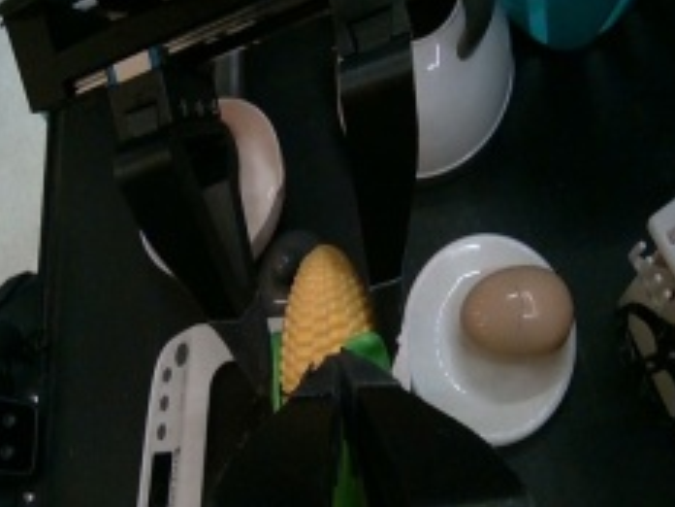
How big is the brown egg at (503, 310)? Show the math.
Physical span ≈ 5.4 cm
Edges: (461, 310), (571, 310)
Span in the image = 571 - 461 = 110 px
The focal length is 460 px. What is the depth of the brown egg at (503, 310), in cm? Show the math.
Depth = focal length * physical span / span in the image = 460 * 5.4 / 110 = 22.6 cm
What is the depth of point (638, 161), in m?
0.272
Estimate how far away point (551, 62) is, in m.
0.303
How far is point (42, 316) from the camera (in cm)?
38.5
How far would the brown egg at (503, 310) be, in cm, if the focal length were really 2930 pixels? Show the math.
Depth = focal length * physical span / span in the image = 2930 * 5.4 / 110 = 143.8 cm
